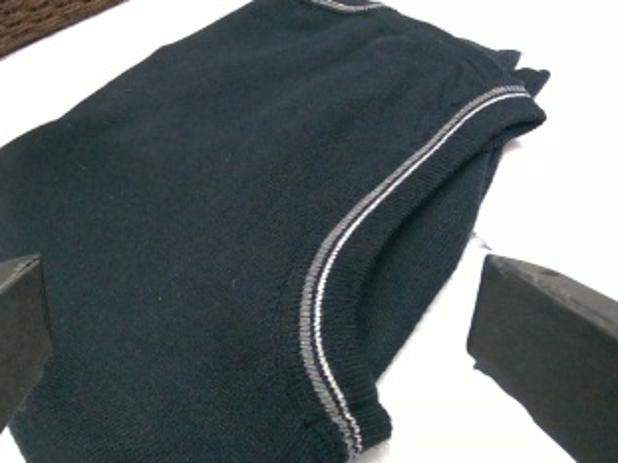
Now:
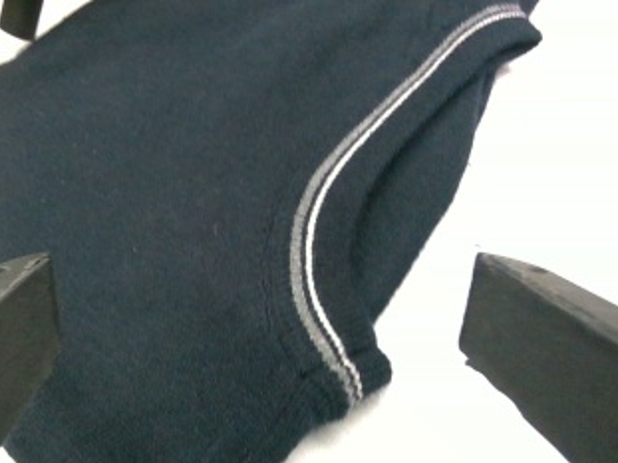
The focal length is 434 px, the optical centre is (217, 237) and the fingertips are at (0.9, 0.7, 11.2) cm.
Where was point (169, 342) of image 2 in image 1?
[186, 385]
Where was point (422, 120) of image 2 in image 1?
[429, 190]
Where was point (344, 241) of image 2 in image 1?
[352, 301]
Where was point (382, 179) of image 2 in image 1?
[390, 244]
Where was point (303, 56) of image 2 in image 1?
[322, 125]
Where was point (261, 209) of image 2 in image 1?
[276, 267]
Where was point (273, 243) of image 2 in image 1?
[285, 300]
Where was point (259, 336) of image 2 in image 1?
[268, 386]
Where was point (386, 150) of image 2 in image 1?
[394, 217]
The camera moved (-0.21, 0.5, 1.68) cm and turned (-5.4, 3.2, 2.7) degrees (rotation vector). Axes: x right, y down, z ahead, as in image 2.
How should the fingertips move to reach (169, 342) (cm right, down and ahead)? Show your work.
Match in image 1: (186, 385)
Lens distortion: small
Corrected for the turn = (186, 385) rotated by (5.4, -3.2, -2.7) degrees = (169, 343)
Disparity in y = 343 - 342 = 1 px, too small to triangulate
Estimated depth ≈ 14.4 cm
Right of the camera = (x - centre x) * depth / focal length = (169 - 217) * 14.4 / 434 = -1.6 cm
Down from the camera = (y - centre y) * depth / focal length = (342 - 237) * 14.4 / 434 = 3.5 cm
Offset = (right, down, depth) - fingertips = (-1.6, 3.5, 14.4) - (0.9, 0.7, 11.2) = (-2.5, 2.8, 3.2) cm
Would closing now pinch that exact spot? no
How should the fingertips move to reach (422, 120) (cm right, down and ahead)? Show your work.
Match in image 1: (429, 190)
Lens distortion: small
Corrected for the turn = (429, 190) rotated by (5.4, -3.2, -2.7) degrees = (399, 140)
Disparity in x = 399 - 422 = -23 px
Pixels from centre = 399 - 217 = 182 px
Depth = (focal length * move right - pixels from centre * move ahead) / disparity = (434 * (-0.21) - 182 * 1.68) / (-23) = (-91.14 - 305.76) / (-23) = -396.9 / (-23) = 17.3 cm
Right of the camera = (x - centre x) * depth / focal length = (422 - 217) * 17.3 / 434 = 8.2 cm
Down from the camera = (y - centre y) * depth / focal length = (120 - 237) * 17.3 / 434 = -4.7 cm
Offset = (right, down, depth) - fingertips = (8.2, -4.7, 17.3) - (0.9, 0.7, 11.2) = (7.3, -5.4, 6.1) cm
Would closing now pinch that exact spot? no
